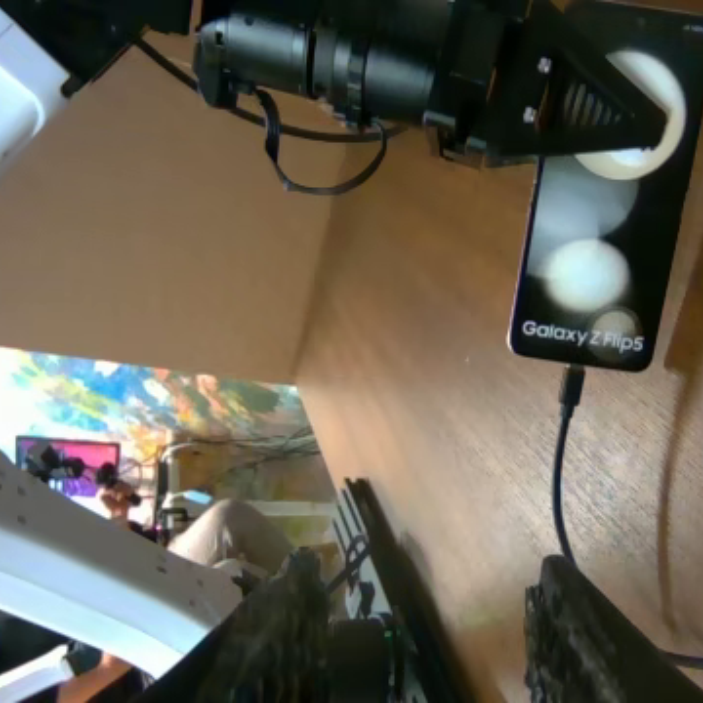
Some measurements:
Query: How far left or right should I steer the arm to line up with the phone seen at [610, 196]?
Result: 8.0 centimeters right.
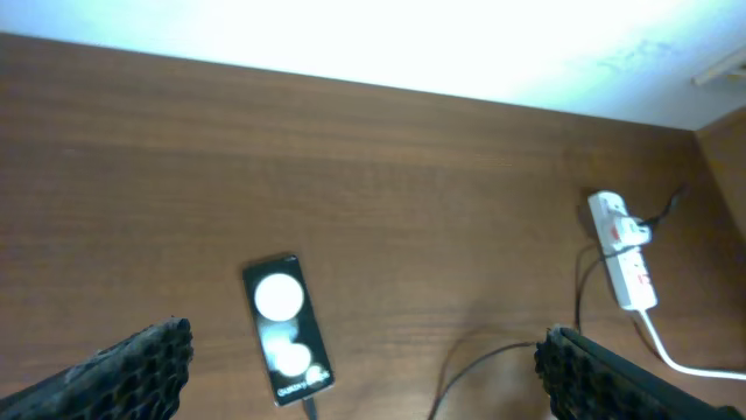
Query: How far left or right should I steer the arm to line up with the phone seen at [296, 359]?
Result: 9.0 centimeters left.
